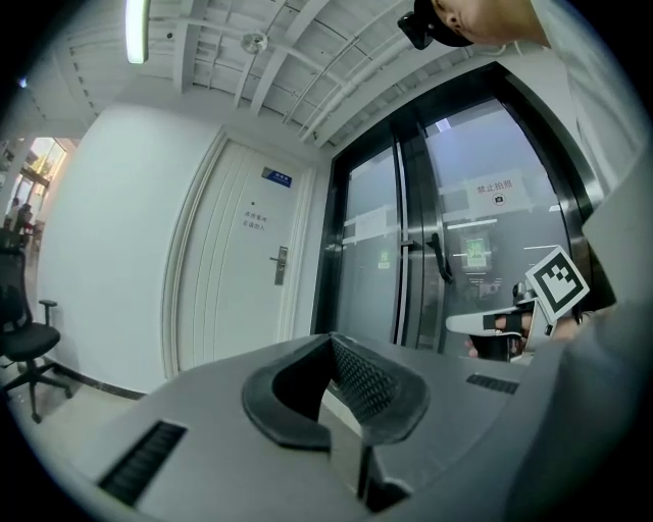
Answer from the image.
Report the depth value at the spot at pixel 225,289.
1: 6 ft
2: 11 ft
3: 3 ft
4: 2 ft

3

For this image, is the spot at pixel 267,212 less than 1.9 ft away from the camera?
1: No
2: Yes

1

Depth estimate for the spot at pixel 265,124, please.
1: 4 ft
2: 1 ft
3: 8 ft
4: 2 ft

1

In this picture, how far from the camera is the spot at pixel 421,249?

3 ft

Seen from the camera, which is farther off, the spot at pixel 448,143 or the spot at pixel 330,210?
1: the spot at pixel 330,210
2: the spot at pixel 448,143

1

